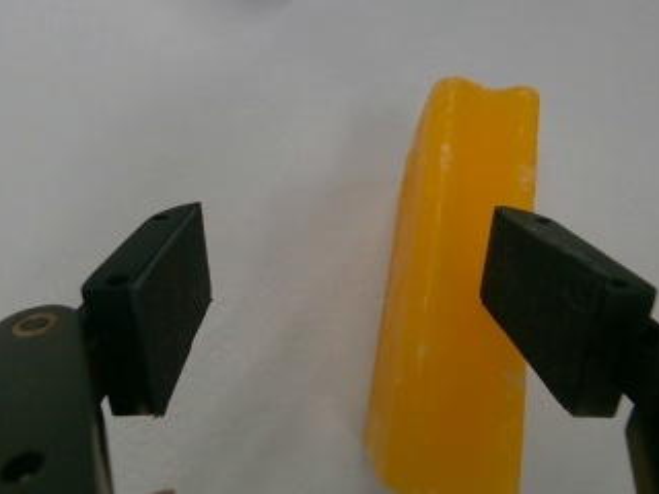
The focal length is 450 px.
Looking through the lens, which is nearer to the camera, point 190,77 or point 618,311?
point 618,311

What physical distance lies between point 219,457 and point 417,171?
118mm

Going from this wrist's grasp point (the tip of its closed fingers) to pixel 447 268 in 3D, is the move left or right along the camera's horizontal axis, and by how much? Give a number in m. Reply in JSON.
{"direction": "right", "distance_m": 0.027}

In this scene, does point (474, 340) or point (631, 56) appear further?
point (631, 56)

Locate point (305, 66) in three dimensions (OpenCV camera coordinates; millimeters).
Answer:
(-11, -83, 204)

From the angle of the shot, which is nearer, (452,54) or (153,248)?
(153,248)

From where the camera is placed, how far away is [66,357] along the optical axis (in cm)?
6.3

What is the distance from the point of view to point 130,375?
0.07 m

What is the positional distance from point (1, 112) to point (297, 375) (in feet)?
0.57

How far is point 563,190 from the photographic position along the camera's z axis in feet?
0.63

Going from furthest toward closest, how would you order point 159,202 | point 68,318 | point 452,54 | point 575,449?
point 452,54, point 159,202, point 575,449, point 68,318

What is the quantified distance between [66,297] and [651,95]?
0.27 meters

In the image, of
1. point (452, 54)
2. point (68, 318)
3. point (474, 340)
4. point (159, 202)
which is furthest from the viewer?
point (452, 54)

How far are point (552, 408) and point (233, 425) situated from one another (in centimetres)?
11.6

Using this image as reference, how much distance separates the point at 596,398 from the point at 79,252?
178mm

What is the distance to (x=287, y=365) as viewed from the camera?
0.17 metres

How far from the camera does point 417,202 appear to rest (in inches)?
4.84

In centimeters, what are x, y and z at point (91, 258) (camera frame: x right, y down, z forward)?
(-9.5, 0.5, 17.6)

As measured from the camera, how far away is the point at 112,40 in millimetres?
207

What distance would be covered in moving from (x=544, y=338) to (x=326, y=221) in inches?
4.36

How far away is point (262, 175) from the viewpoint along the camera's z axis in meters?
0.19

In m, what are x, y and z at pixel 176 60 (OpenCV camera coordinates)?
(-0.071, -0.086, 0.204)

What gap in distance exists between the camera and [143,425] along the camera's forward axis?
15.8 cm

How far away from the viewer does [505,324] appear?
0.319 feet

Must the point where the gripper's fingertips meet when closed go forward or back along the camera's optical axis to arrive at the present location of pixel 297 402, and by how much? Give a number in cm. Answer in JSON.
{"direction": "forward", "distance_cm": 5.4}

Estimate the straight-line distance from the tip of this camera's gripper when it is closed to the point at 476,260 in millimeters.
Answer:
34

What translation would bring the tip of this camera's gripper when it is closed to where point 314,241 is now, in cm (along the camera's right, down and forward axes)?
(-0.8, 0.2, 7.3)
